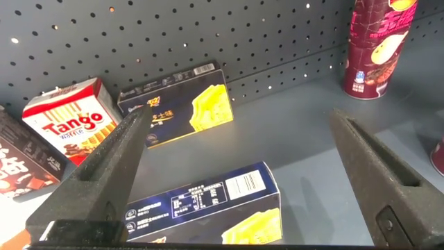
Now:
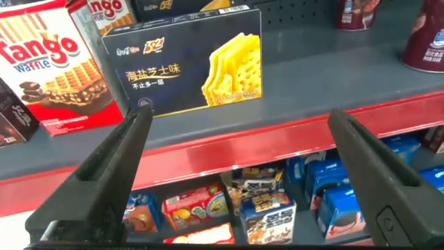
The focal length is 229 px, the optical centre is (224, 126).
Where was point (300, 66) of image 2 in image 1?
[315, 170]
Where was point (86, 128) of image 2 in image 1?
out of view
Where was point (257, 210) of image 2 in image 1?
out of view
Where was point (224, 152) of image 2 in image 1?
out of view
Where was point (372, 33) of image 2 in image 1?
[387, 102]
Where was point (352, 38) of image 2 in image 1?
[367, 112]
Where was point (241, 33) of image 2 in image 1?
[256, 212]
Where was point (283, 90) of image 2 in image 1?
[303, 222]
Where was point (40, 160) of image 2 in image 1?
out of view
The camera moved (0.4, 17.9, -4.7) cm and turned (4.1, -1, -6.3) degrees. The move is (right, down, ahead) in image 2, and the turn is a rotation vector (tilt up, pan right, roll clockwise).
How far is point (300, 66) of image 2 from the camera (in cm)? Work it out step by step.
In image 1: (315, 170)
Lens distortion: small
With the camera's turn undone = (315, 170) rotated by (-4.1, 1, 6.3) degrees = (315, 198)
Disparity in y = 198 - 66 = 132 px
Pixels from centre = 198 - 126 = 72 px
Depth = (focal length · move down - pixels from centre · move ahead) / disparity = (229 · 17.9 - 72 · (-4.7)) / 132 = (4099.1 - (-338.4)) / 132 = 4437.5 / 132 = 33.6 cm
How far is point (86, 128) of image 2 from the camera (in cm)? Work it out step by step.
In image 1: out of view, so can't triangulate
Depth ≈ 27.4 cm
